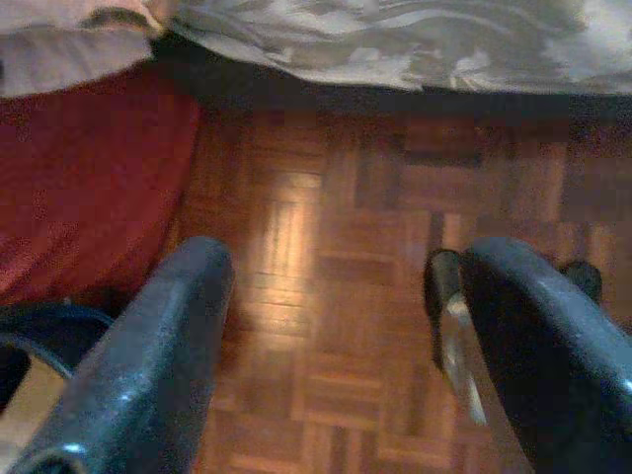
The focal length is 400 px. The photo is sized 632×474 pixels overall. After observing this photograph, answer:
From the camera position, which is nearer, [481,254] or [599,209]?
[481,254]

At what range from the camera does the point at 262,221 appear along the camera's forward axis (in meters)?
0.65

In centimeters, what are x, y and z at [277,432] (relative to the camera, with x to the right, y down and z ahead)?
(-6.3, 32.6, 65.5)

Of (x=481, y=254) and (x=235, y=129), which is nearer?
(x=481, y=254)

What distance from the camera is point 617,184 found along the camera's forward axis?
0.63m

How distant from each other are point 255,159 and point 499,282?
0.60 metres

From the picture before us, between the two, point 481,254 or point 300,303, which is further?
point 300,303

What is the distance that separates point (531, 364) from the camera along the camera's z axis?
0.232 feet

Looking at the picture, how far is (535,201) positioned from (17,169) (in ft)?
2.26

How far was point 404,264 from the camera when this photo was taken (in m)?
0.65

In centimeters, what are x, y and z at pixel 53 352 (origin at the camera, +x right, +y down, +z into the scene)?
(-23.0, 10.1, 34.6)

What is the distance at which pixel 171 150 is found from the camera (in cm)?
55.7

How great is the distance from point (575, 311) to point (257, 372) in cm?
64.5

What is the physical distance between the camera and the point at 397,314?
2.122ft

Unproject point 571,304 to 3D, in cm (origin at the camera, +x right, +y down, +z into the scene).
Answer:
(4.4, 1.2, 6.6)

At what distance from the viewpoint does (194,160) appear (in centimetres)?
65.3

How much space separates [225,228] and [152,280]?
59.2cm

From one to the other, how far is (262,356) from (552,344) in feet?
2.07

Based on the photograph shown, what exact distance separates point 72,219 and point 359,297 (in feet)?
1.38

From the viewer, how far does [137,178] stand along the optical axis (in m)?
0.51

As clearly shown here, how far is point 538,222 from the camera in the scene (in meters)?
0.64
